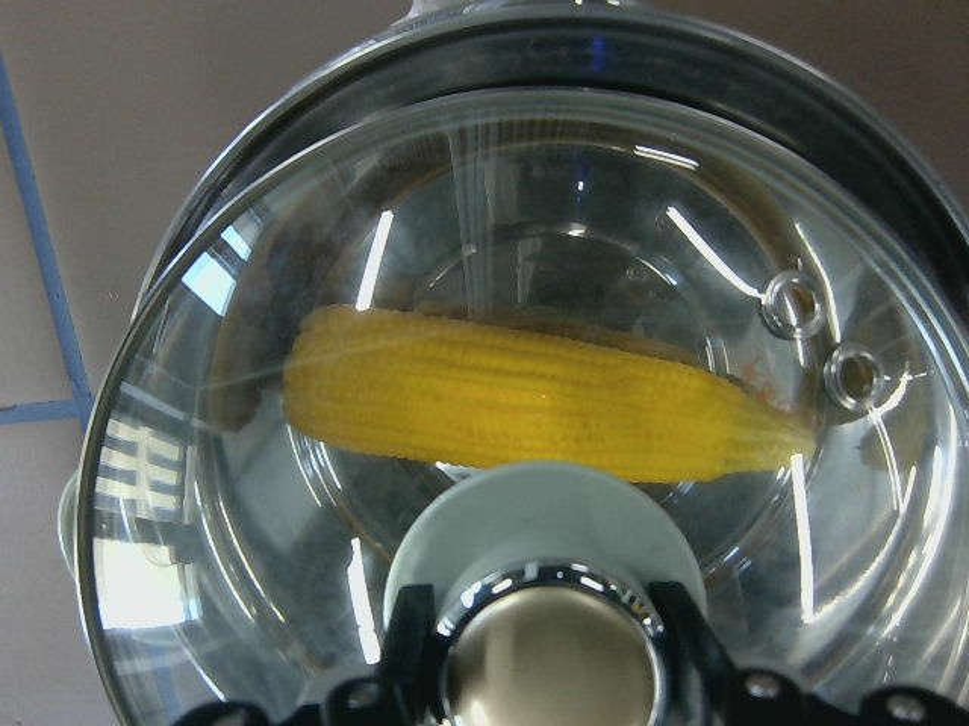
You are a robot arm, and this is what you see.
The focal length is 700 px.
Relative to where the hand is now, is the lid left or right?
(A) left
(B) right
B
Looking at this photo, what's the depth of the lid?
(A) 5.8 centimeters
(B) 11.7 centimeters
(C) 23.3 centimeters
C
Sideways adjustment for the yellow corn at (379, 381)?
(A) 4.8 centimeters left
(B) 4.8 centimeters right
A
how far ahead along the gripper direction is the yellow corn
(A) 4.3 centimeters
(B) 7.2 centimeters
B
